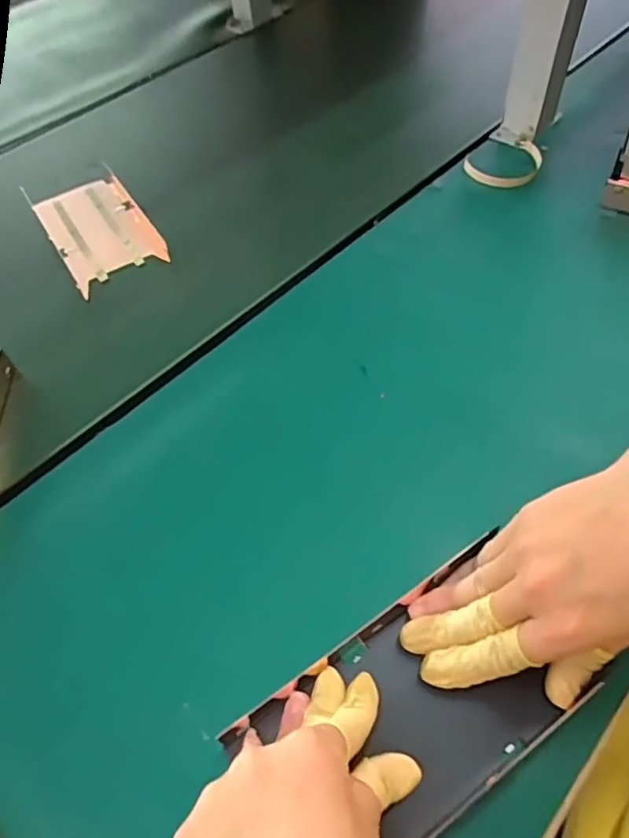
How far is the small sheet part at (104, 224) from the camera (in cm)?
53.6
